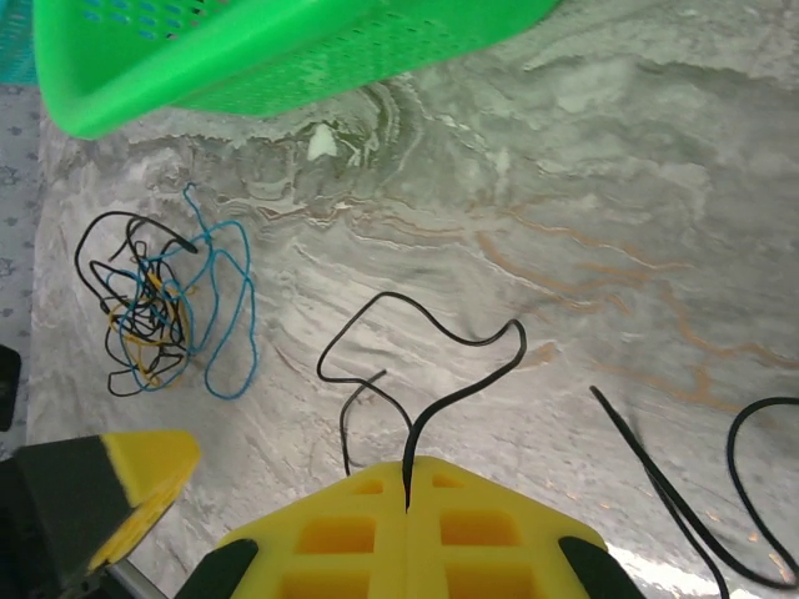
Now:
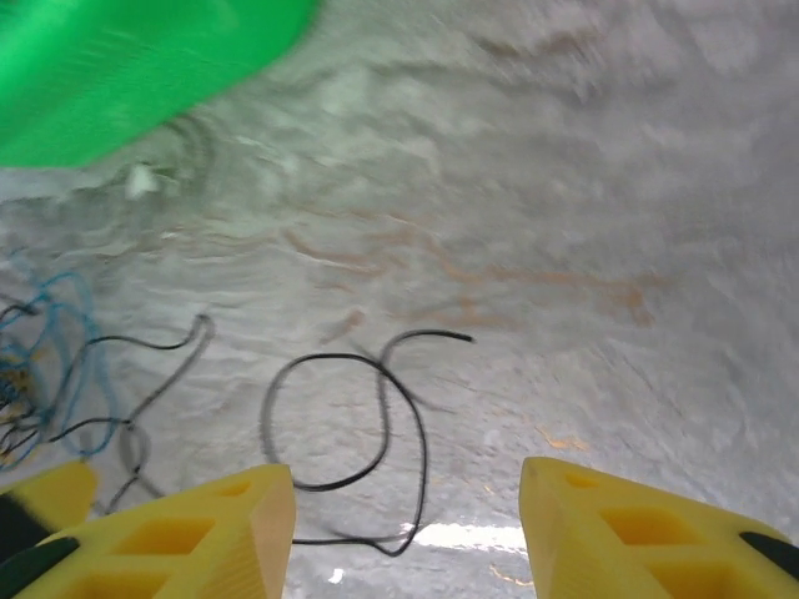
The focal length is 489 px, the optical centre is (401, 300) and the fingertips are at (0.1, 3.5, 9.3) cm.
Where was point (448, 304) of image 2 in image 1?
[677, 372]
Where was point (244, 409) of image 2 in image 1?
[390, 408]
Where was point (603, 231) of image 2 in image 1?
out of view
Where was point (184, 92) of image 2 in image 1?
[399, 61]
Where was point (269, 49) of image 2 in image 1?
[512, 24]
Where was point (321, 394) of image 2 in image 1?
[484, 421]
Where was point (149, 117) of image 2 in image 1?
[351, 81]
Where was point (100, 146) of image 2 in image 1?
[292, 102]
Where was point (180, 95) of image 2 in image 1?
[394, 63]
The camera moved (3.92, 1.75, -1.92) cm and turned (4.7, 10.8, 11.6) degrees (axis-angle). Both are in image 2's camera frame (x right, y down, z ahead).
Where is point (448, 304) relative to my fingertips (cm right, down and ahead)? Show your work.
Same point in image 1: (677, 372)
Lens distortion: small
Without the rotation = (677, 372) rotated by (-4.7, -10.8, -11.6) degrees = (580, 361)
Shift in x = 580 - 448 = 132 px
Pixels from centre = 580 - 401 = 179 px
Depth = (focal length * move right - pixels from centre * move ahead) / shift = (489 * 3.92 - 179 * (-1.92)) / 132 = (1916.88 - (-343.68)) / 132 = 2260.56 / 132 = 17.1 cm
Right of the camera = (x - centre x) * depth / focal length = (448 - 401) * 17.1 / 489 = 1.6 cm
Down from the camera = (y - centre y) * depth / focal length = (304 - 300) * 17.1 / 489 = 0.1 cm
From the fingertips = (right, down, depth) - fingertips = (1.6, 0.1, 17.1) - (0.1, 3.5, 9.3) = (1.5, -3.4, 7.8) cm
Is that point where the fingertips would close? no
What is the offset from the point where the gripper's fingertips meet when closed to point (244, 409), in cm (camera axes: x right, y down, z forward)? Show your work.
Same point in image 1: (390, 408)
Lens distortion: small
Without the rotation = (390, 408) rotated by (-4.7, -10.8, -11.6) degrees = (323, 463)
Shift in x = 323 - 244 = 79 px
Pixels from centre = 323 - 401 = -78 px
Depth = (focal length * move right - pixels from centre * move ahead) / shift = (489 * 3.92 - (-78) * (-1.92)) / 79 = (1916.88 - 149.76) / 79 = 1767.12 / 79 = 22.4 cm
Right of the camera = (x - centre x) * depth / focal length = (244 - 401) * 22.4 / 489 = -7.2 cm
Down from the camera = (y - centre y) * depth / focal length = (409 - 300) * 22.4 / 489 = 5.0 cm
From the fingertips = (right, down, depth) - fingertips = (-7.2, 5.0, 22.4) - (0.1, 3.5, 9.3) = (-7.3, 1.5, 13.1) cm
Is that point where the fingertips would close? no
